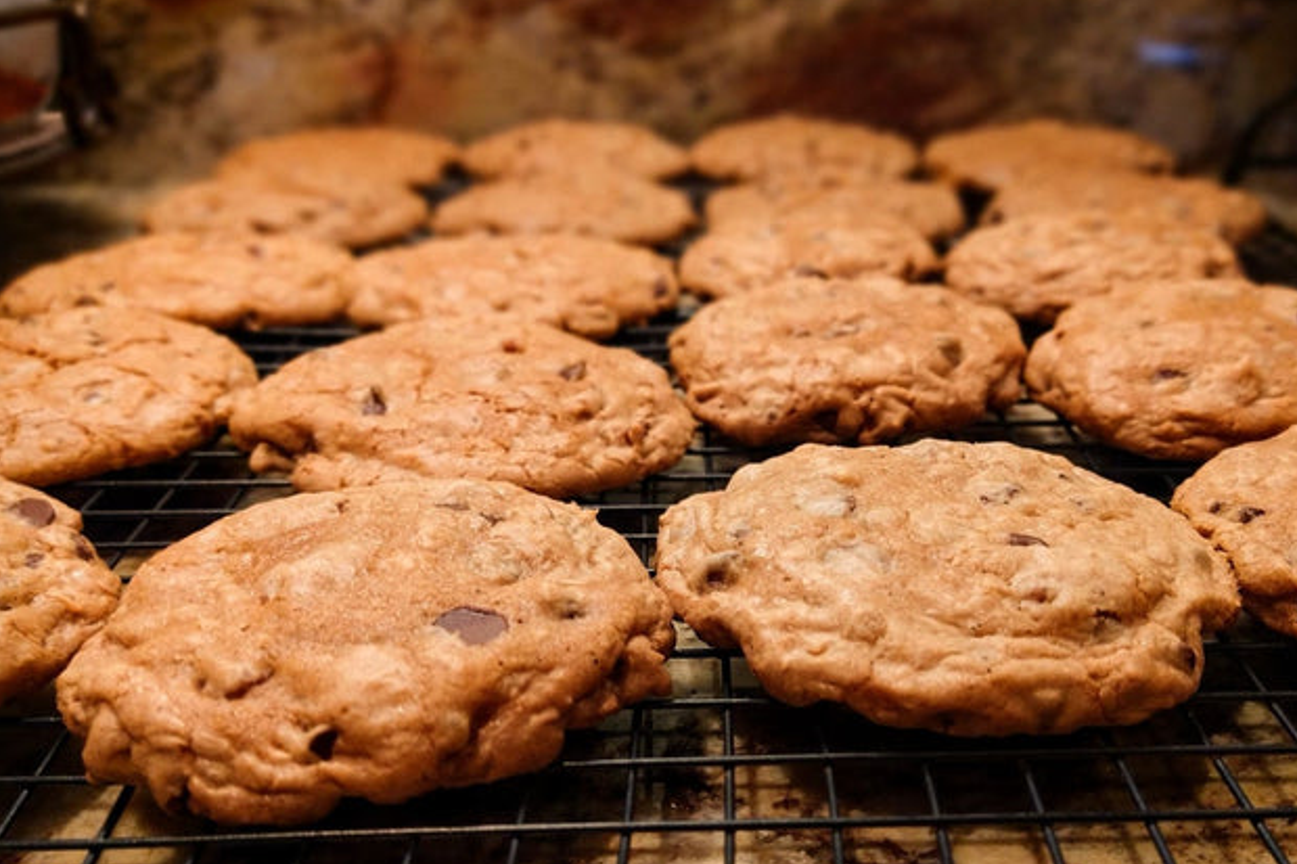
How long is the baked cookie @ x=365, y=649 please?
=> 8.8 cm or so.
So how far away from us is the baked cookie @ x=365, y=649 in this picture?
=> Around 20.6 cm.
